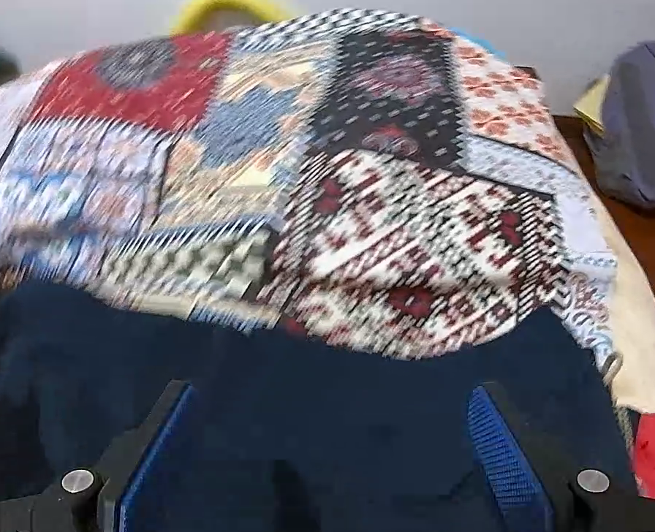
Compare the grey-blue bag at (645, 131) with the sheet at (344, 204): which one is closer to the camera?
sheet

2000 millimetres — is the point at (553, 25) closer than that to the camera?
Yes.

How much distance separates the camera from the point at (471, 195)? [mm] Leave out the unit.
367

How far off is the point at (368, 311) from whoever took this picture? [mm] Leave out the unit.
330

